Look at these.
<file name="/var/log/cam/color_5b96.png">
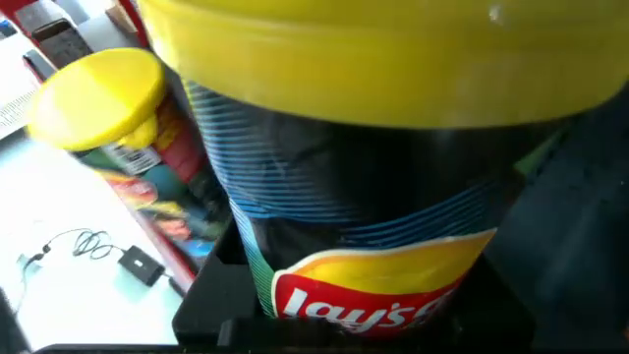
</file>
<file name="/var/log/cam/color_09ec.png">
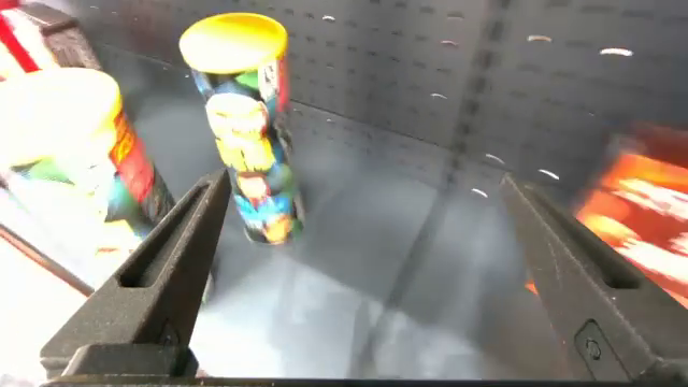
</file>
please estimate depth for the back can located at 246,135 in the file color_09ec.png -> Roughly 10.9in.
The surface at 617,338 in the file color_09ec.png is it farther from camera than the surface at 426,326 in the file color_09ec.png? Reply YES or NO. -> NO.
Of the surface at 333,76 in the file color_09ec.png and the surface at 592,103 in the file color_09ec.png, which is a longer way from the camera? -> The surface at 333,76 in the file color_09ec.png, by depth.
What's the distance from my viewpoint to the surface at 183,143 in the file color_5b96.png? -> 7.6in, roughly.
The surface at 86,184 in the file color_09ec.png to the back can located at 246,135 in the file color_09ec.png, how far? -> About 4.5in.
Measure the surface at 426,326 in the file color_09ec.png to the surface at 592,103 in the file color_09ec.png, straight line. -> Straight line: 10.2in.
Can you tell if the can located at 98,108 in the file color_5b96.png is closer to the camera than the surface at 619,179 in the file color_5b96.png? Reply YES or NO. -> YES.
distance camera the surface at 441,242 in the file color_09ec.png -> Somewhere near 15.1in.
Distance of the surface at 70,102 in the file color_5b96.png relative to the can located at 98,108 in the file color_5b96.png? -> They're about 0.8in apart.
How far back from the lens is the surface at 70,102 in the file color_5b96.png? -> Maybe 6.6in.
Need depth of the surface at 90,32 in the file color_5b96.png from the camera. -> Around 26.8in.
